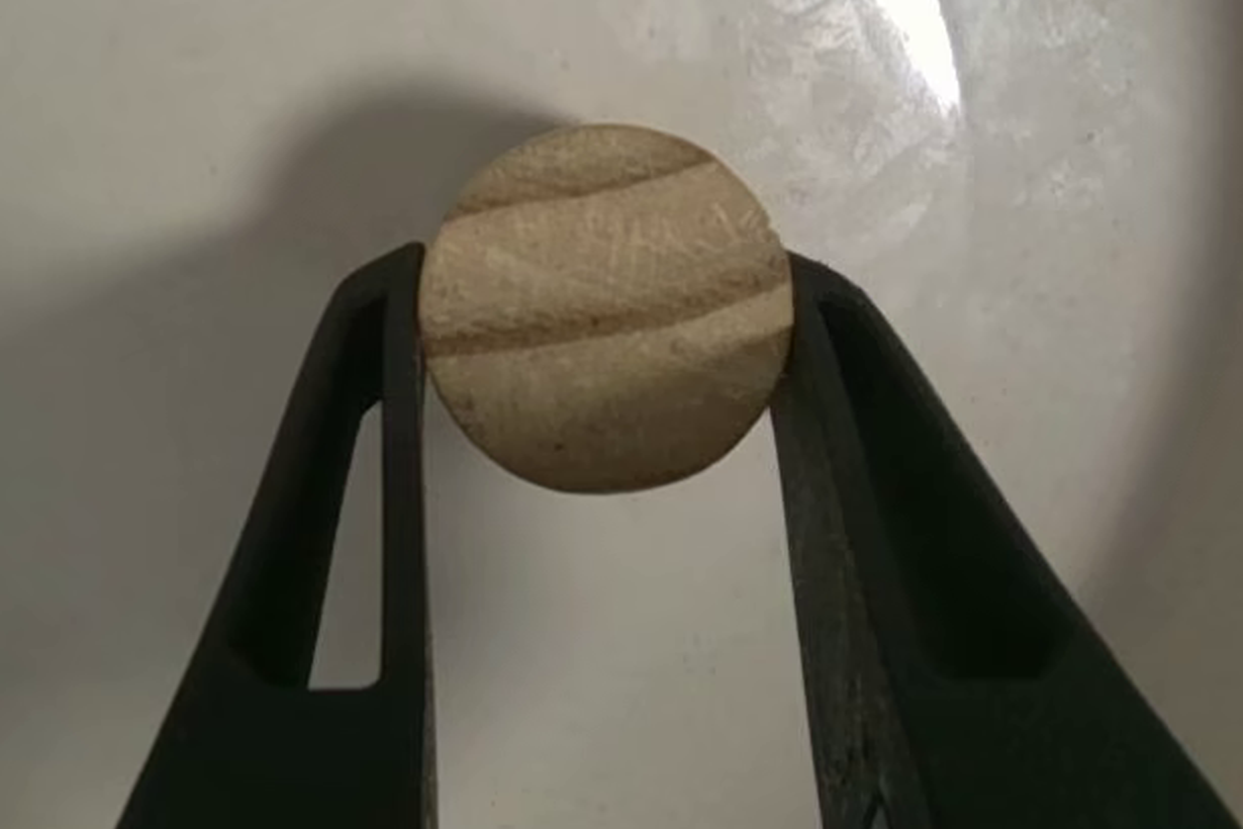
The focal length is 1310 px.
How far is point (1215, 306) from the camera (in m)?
0.143
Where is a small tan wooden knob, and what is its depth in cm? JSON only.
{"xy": [611, 280], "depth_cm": 10.9}
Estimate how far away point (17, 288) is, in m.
0.138
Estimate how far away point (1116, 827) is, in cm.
6.6
